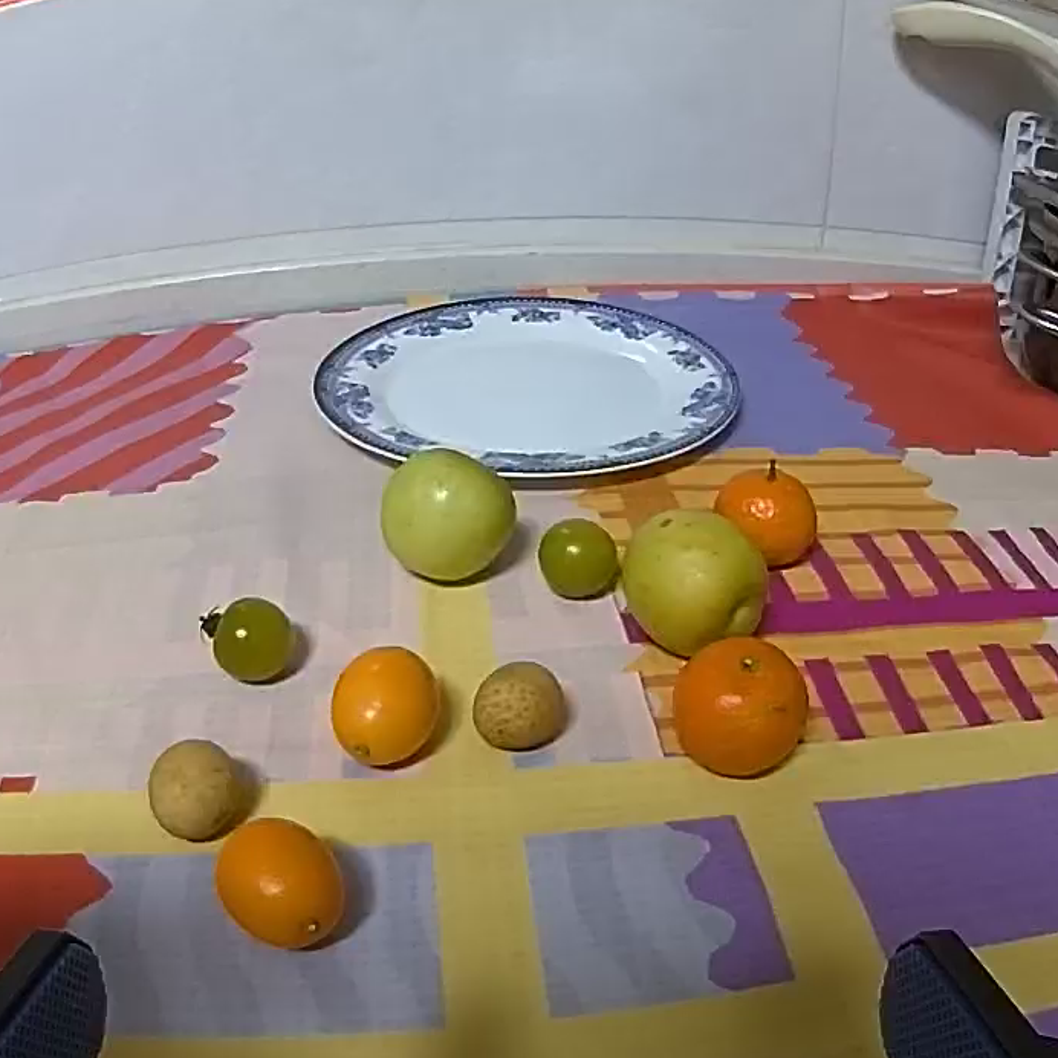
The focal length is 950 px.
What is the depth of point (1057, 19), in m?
0.456
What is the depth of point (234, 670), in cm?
31.0
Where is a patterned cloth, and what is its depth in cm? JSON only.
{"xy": [603, 948], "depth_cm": 23.5}
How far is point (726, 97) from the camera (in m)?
0.503
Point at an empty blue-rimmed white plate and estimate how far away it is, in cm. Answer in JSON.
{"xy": [526, 387], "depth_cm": 48.6}
